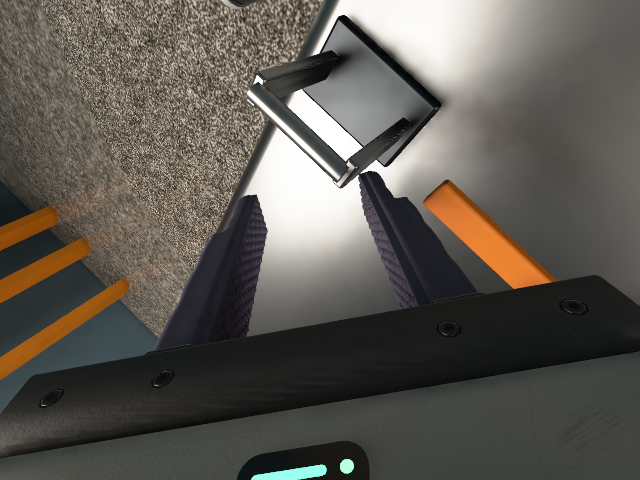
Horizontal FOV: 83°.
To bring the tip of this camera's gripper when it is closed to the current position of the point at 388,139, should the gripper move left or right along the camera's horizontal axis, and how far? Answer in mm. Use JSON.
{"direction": "right", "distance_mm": 46}

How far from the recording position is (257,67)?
51.73 inches

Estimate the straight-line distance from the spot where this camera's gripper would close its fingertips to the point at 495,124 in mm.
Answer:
128

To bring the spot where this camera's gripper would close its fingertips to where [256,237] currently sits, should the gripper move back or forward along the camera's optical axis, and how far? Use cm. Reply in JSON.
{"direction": "back", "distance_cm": 2.9}

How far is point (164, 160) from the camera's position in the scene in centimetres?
191.6

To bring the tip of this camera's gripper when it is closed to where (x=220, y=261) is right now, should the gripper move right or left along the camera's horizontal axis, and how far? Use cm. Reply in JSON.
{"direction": "left", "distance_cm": 3.3}

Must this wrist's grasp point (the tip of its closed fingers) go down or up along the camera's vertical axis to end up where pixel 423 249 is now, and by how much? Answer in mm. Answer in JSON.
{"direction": "down", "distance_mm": 24}

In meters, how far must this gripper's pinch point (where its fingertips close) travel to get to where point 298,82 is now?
0.08

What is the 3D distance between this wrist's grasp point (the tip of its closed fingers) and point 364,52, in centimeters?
11.2

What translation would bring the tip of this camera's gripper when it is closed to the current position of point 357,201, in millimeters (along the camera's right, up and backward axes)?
(37, 12, -108)

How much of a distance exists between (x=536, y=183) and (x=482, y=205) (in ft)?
0.12

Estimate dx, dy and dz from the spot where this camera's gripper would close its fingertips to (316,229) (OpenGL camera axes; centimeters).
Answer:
(0.1, -1.1, -15.3)

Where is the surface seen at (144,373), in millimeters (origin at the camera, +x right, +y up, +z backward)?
(-37, -28, -77)

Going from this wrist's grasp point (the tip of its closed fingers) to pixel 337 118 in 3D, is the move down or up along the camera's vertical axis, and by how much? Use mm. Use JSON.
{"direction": "up", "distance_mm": 70}

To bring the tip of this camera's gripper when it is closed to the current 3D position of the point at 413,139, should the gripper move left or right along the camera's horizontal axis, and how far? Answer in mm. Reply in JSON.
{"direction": "right", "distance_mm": 72}

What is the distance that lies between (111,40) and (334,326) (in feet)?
6.76

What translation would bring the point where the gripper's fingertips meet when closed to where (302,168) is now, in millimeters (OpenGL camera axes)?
(-11, 44, -122)

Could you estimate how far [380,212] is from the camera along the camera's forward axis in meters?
0.15

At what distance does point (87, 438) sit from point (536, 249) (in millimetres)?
272

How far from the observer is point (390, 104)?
9.69 inches
